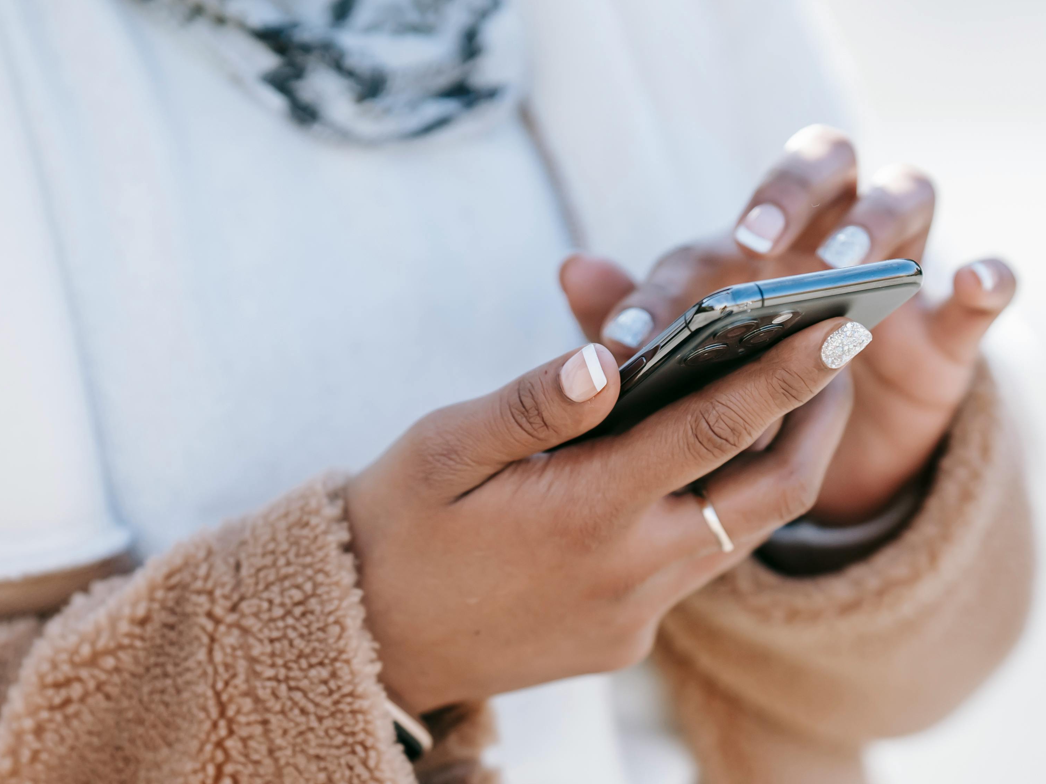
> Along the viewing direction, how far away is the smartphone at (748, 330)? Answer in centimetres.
58.1 centimetres
